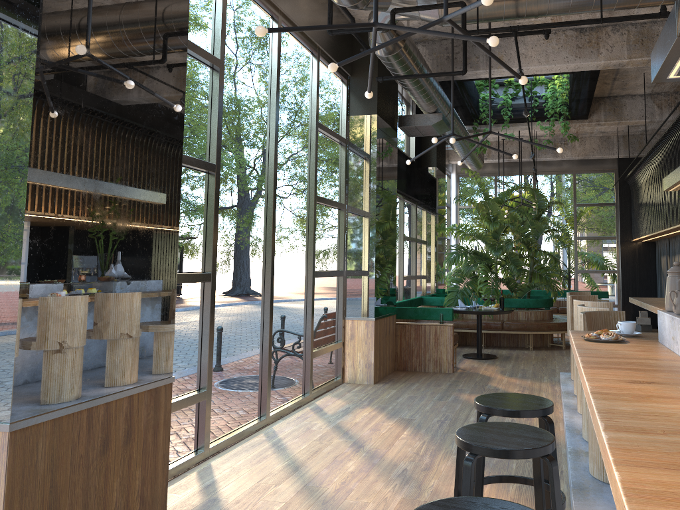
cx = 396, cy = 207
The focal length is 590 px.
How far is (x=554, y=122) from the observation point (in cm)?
1071

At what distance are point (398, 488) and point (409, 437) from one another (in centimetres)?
113

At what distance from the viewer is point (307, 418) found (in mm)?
5413

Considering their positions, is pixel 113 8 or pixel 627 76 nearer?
pixel 113 8

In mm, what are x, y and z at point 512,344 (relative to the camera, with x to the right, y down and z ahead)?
(2063, 2419, 10400)

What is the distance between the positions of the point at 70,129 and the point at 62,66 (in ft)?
0.90

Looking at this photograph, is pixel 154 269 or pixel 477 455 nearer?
pixel 477 455

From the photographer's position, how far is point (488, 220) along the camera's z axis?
433 inches

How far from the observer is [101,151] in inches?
110

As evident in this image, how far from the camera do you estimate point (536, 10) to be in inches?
194

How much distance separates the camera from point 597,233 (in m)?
14.4

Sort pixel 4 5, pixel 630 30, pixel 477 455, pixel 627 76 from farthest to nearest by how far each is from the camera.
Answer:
pixel 627 76, pixel 630 30, pixel 4 5, pixel 477 455

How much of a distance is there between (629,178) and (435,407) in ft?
31.4

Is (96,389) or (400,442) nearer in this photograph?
(96,389)

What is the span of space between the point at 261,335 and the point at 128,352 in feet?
7.62

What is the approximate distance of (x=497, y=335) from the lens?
10.5 meters

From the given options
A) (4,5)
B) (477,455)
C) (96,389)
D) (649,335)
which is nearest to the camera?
(477,455)

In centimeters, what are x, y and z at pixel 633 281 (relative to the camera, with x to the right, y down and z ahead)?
(558, 174, 1384)

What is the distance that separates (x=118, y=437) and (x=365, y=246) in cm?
448

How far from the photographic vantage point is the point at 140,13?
3069 mm

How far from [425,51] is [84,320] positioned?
6225 millimetres

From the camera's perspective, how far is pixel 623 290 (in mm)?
13874

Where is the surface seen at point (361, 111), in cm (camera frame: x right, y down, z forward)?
(-44, -120, 737)
